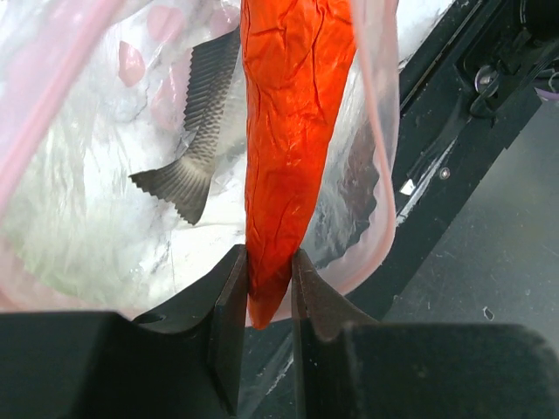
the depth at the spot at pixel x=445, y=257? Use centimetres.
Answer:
37.3
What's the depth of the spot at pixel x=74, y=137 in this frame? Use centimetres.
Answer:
23.9
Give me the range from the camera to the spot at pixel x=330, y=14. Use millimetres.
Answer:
98
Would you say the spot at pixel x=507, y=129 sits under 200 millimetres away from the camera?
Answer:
no
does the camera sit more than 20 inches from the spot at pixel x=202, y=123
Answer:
no
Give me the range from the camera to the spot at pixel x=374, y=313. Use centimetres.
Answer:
35.7
